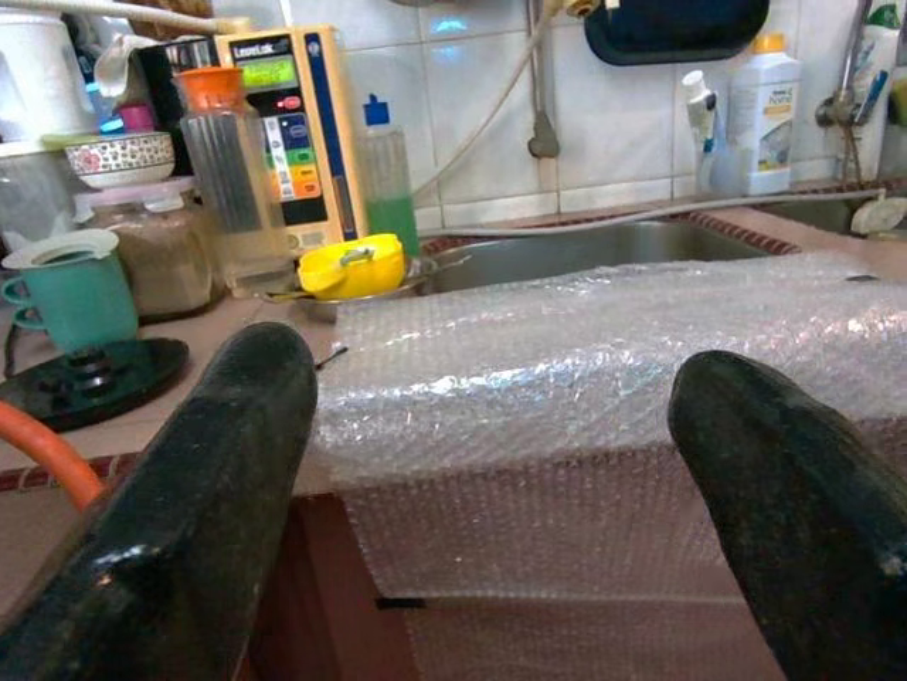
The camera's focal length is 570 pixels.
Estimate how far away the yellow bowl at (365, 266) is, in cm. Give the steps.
True size ≈ 10.6 cm
Edges: (301, 279), (404, 259)
Size in pixels = sqrt((404 - 301)^2 + (279 - 259)^2) = 105 px
Depth = focal length * true size / size in pixels = 570 * 10.6 / 105 = 57.5 cm
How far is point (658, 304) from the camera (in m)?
0.47
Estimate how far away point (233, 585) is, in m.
0.07
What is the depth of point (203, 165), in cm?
63.1
